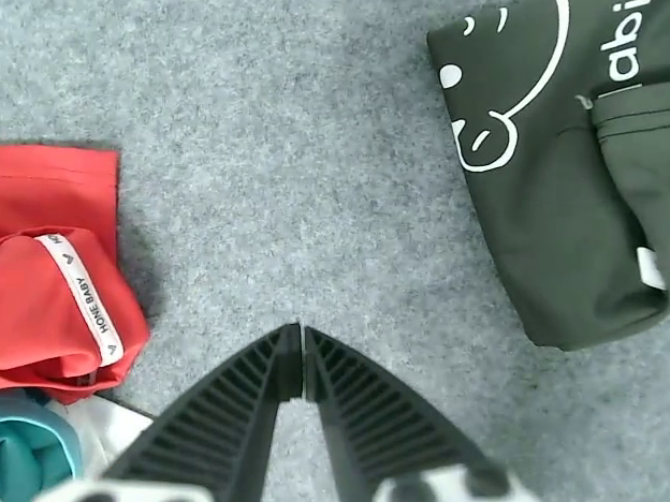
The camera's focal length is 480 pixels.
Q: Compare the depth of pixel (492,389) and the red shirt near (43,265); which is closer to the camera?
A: red shirt near (43,265)
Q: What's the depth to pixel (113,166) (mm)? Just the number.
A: 247
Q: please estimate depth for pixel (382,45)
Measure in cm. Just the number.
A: 23.8
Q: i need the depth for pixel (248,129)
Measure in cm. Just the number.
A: 24.7
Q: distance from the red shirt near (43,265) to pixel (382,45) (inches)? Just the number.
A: 7.3
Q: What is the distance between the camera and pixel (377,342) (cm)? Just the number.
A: 25.6
